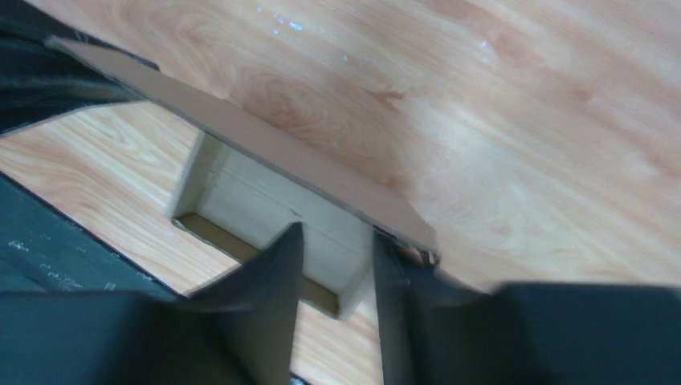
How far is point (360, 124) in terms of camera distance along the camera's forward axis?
0.221 metres

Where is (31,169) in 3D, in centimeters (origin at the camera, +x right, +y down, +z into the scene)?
(-24.2, -1.7, 27.1)

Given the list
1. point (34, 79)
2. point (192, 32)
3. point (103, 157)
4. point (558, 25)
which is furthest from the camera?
point (103, 157)

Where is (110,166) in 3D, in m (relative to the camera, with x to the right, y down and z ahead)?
(-0.171, -0.018, 0.258)

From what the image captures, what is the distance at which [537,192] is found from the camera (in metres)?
0.208

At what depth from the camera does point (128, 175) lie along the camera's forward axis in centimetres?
25.6

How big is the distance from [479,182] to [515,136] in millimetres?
34

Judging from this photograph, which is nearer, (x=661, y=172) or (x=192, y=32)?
(x=661, y=172)

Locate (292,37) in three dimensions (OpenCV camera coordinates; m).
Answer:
(-0.028, -0.098, 0.220)

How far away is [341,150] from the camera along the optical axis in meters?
0.225

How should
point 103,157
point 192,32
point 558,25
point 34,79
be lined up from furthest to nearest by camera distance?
1. point 103,157
2. point 192,32
3. point 558,25
4. point 34,79

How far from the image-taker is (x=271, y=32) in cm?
22.2

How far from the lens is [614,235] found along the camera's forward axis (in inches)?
8.01

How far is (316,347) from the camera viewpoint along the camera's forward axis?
24.9cm

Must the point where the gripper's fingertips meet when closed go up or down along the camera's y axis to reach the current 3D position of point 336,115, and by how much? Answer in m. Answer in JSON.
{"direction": "up", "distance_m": 0.067}

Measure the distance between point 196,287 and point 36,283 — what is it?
0.466 feet

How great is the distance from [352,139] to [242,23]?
105mm

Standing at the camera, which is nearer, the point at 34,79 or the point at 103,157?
the point at 34,79

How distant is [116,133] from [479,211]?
0.262 m

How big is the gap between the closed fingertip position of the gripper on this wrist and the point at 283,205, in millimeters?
94

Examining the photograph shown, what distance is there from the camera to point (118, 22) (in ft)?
0.787

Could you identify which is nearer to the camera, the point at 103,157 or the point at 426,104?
the point at 426,104

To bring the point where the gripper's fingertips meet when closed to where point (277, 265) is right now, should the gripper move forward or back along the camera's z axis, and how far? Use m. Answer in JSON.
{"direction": "back", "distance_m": 0.054}

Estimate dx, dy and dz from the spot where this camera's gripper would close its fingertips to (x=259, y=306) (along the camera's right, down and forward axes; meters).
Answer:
(-0.010, 0.007, -0.077)

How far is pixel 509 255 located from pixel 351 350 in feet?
0.414

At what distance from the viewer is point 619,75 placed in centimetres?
19.1

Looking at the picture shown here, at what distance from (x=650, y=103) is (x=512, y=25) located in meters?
0.087
